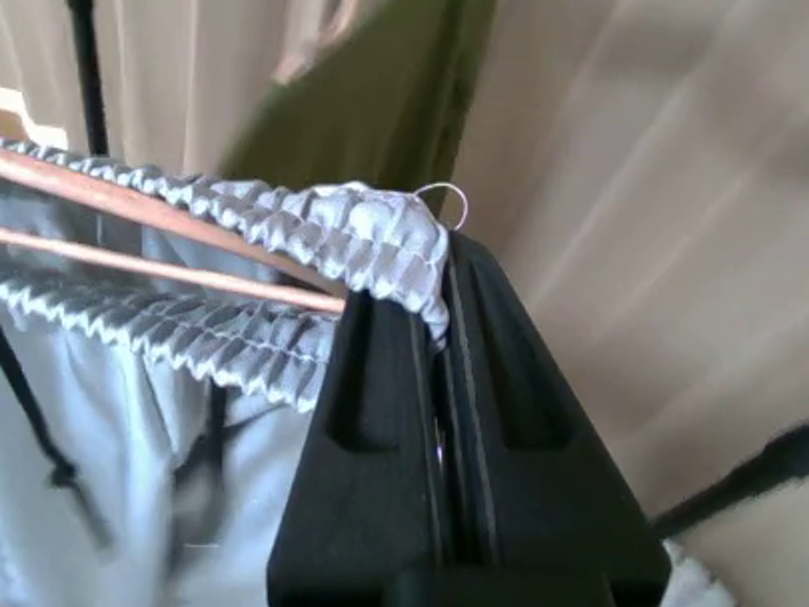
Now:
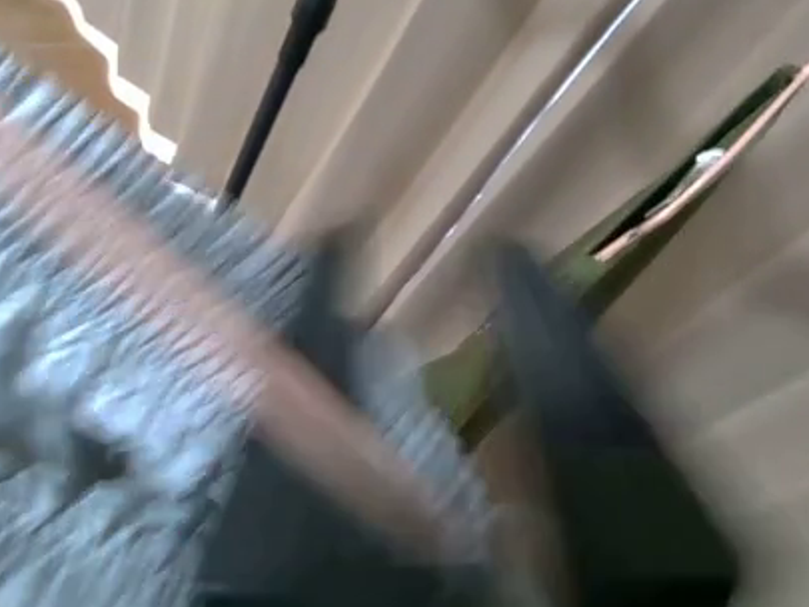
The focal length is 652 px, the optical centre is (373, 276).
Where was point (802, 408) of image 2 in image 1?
[677, 158]
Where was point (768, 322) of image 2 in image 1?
[619, 90]
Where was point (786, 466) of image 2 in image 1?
[685, 216]
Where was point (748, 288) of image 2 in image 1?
[590, 64]
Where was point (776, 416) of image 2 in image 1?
[659, 174]
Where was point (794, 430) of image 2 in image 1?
[678, 181]
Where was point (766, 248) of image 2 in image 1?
[590, 20]
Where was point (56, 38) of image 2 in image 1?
out of view
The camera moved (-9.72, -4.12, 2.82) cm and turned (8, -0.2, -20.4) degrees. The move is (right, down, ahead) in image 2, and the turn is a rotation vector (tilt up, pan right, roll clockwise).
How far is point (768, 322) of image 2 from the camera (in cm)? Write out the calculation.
Same point in image 1: (619, 90)
Lens distortion: small
With the camera's turn undone = (619, 90) rotated by (-8, 0.2, 20.4) degrees = (649, 278)
Disparity in x = 649 - 768 = -119 px
Pixels from centre = 649 - 373 = 276 px
Depth = (focal length * move right - pixels from centre * move ahead) / disparity = (652 * (-9.72) - 276 * 2.82) / (-119) = (-6337.44 - 778.32) / (-119) = -7115.76 / (-119) = 59.8 cm
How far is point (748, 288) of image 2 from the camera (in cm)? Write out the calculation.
Same point in image 1: (590, 64)
Lens distortion: small
With the camera's turn undone = (590, 64) rotated by (-8, 0.2, 20.4) degrees = (630, 245)
Disparity in x = 630 - 748 = -118 px
Pixels from centre = 630 - 373 = 257 px
Depth = (focal length * move right - pixels from centre * move ahead) / disparity = (652 * (-9.72) - 257 * 2.82) / (-118) = (-6337.44 - 724.74) / (-118) = -7062.18 / (-118) = 59.8 cm
